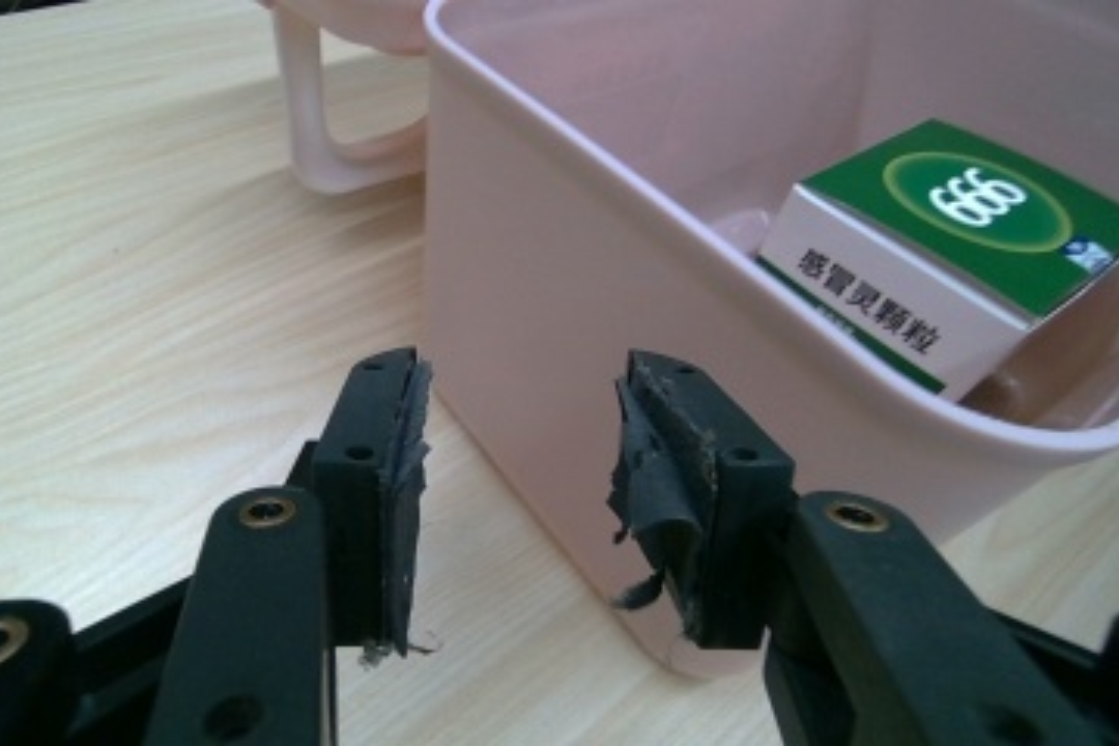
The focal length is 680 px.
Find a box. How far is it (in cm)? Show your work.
Pixel: (940, 240)
Edge pixels: (839, 164), (1050, 318)
Span in pixels = sqrt((1050 - 839)**2 + (318 - 164)**2) = 261 px
Physical span ~ 7.6 cm
Distance = focal length * physical span / span in pixels = 680 * 7.6 / 261 = 19.8 cm
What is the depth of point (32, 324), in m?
0.248
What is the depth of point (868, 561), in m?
0.063
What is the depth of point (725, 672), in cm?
18.4
